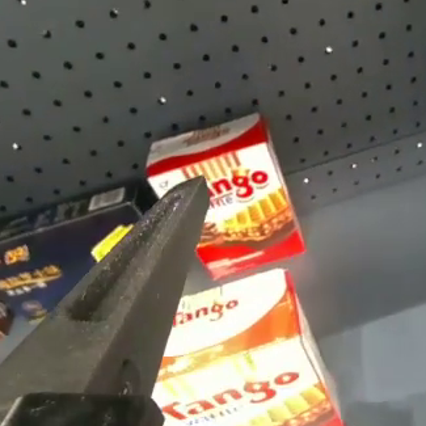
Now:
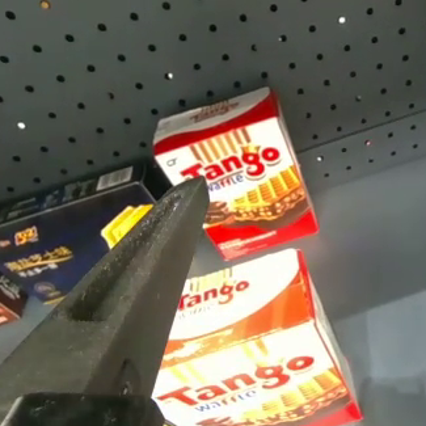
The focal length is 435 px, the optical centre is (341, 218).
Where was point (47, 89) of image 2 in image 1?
[44, 113]
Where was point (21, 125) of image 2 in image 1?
[16, 146]
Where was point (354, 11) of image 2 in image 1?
[340, 43]
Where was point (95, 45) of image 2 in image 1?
[92, 72]
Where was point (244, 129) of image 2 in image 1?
[234, 153]
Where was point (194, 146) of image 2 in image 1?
[186, 168]
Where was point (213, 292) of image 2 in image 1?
[204, 311]
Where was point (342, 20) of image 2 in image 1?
[329, 50]
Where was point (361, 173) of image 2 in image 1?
[346, 195]
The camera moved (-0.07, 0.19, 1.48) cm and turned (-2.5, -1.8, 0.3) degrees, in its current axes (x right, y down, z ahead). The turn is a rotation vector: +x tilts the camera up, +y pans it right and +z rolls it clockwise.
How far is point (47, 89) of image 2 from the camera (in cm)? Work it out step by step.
Same point in image 1: (44, 113)
Lens distortion: too large to triangulate
Estimated depth ≈ 32.8 cm
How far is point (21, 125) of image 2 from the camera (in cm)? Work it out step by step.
Same point in image 1: (16, 146)
Lens distortion: too large to triangulate
Estimated depth ≈ 34.2 cm
